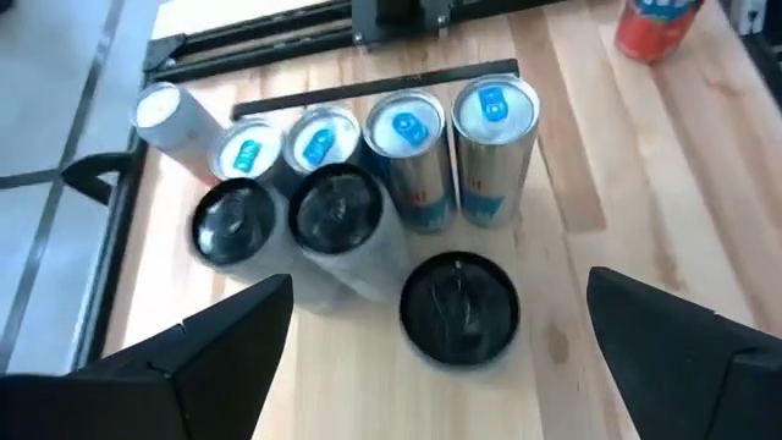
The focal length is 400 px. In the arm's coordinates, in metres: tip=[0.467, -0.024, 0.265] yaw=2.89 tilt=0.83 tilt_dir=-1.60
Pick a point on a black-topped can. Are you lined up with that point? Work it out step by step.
Black-topped can: at (461, 304)
Going straight down, the gripper lands at: (455, 338)
Offset right in the image ~ 0.004 m
Offset up in the image ~ 0.014 m
Image right, in the arm's axes = (cos(yaw), sin(yaw)) = (cos(2.89), sin(2.89)) = (-0.969, 0.249)
Image up, in the arm's axes = (-sin(yaw), cos(yaw)) = (-0.249, -0.969)
Move = offset right * image right + offset up * image up = 0.004 * (-0.969, 0.249) + 0.014 * (-0.249, -0.969) = (-0.007, -0.013) m
Target = tip + move = (0.467, -0.024) + (-0.007, -0.013) = (0.460, -0.037) m
Distance to move = sqrt((-0.007)**2 + (-0.013)**2) = 0.015 m
Lined up (within 0.02 m)? 0.015 < 0.02, so yes
